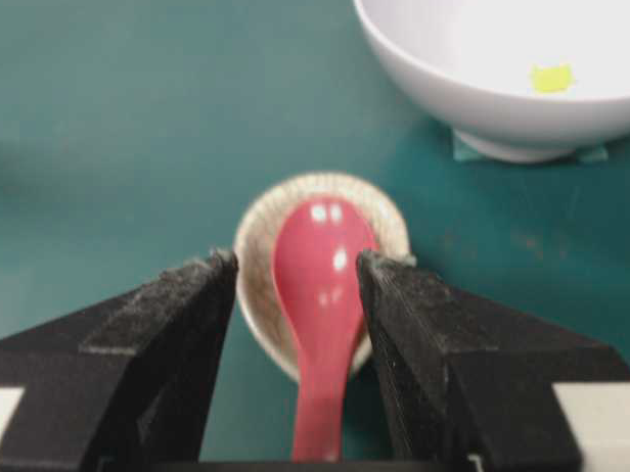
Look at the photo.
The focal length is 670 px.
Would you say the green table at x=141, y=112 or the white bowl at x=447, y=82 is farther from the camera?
green table
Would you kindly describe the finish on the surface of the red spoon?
It looks smooth and glossy, with bright spots of reflected light.
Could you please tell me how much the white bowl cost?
Sorry, the photo can't tell.
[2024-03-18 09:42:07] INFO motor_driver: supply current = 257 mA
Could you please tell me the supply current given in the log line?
The log line gives a supply current of 257 mA.
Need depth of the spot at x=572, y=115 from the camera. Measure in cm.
22.6
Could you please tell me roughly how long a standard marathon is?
About 42.2 kilometres.
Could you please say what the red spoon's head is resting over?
A small, pale round dish.
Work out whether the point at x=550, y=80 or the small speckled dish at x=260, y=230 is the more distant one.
point at x=550, y=80
